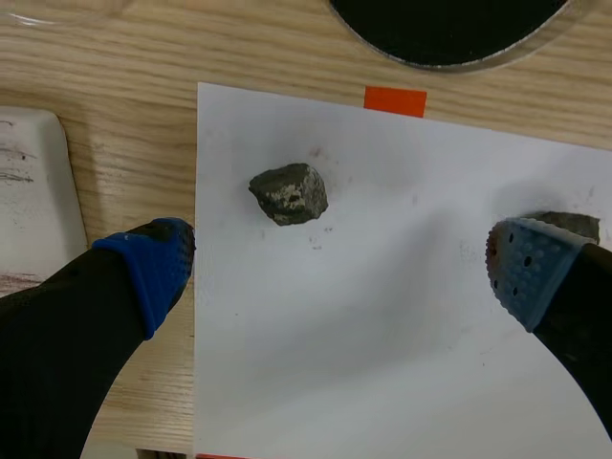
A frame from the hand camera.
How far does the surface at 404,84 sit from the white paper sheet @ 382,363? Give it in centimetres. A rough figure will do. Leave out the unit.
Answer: 12
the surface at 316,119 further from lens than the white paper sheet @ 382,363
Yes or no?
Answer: No.
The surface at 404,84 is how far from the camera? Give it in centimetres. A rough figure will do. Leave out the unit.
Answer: 12
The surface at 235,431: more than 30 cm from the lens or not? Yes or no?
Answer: No.
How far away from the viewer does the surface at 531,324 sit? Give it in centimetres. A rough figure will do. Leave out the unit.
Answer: 9
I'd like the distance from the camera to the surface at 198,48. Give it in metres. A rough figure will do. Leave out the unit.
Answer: 0.12
